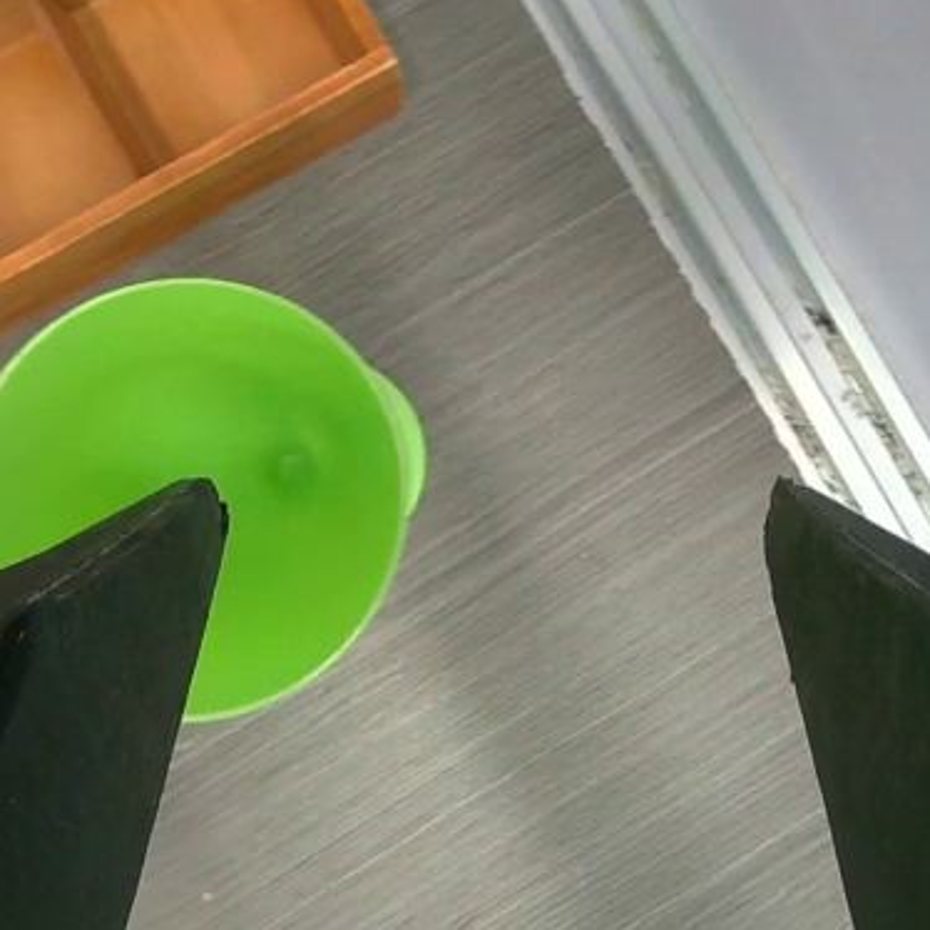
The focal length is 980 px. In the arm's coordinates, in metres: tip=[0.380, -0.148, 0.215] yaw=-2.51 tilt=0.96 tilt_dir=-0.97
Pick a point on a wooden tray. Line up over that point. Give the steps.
Wooden tray: at (11, 115)
Spot straight below the gripper: (475, 486)
Offset right in the image ≈ -0.163 m
Offset up in the image ≈ 0.129 m
Image right, in the arm's axes = (cos(yaw), sin(yaw)) = (cos(-2.51), sin(-2.51)) = (-0.807, -0.590)
Image up, in the arm's axes = (-sin(yaw), cos(yaw)) = (0.590, -0.807)
Move = offset right * image right + offset up * image up = -0.163 * (-0.807, -0.590) + 0.129 * (0.590, -0.807) = (0.208, -0.008) m
New position = tip + move = (0.380, -0.148) + (0.208, -0.008) = (0.588, -0.156) m
Length of the move = sqrt(0.208^2 + (-0.008)^2) = 0.208 m
Lined up already (within 0.02 m)? 0.208 >= 0.02, so no
